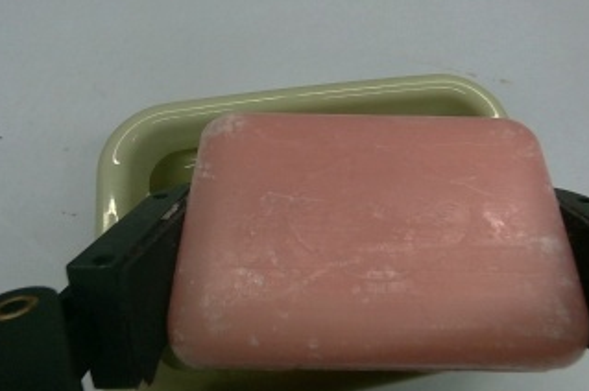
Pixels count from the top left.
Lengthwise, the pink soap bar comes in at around seven centimetres.
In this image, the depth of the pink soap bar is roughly seven centimetres.
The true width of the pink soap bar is five centimetres.
